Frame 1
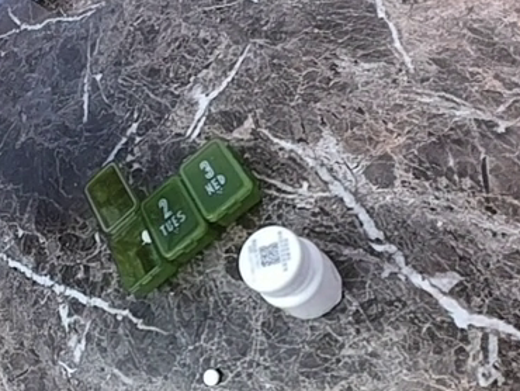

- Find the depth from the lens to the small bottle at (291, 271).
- 17.0 cm
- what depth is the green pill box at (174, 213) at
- 24.0 cm
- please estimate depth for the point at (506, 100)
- 20.3 cm
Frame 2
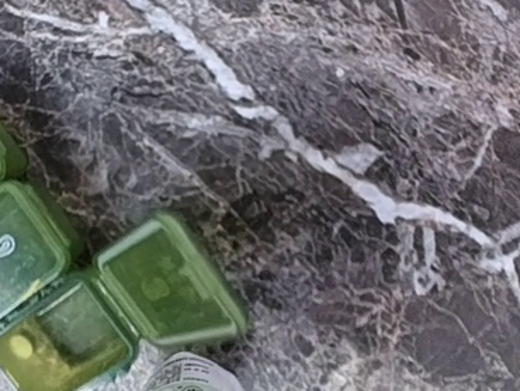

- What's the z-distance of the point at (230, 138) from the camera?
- 13.4 cm
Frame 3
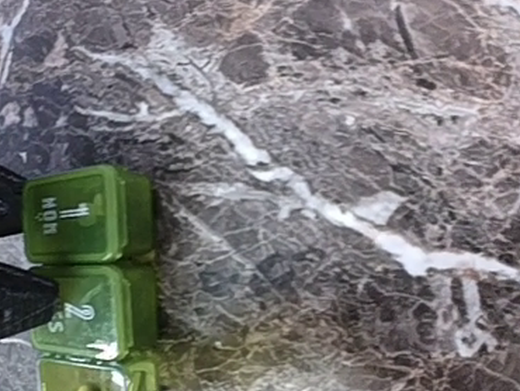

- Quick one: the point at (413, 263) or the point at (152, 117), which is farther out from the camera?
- the point at (152, 117)
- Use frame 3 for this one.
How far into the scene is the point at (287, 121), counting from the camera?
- 13.8 cm
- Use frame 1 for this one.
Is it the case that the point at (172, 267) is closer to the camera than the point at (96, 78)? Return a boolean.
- true
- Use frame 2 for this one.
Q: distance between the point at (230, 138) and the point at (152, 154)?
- 2.3 cm
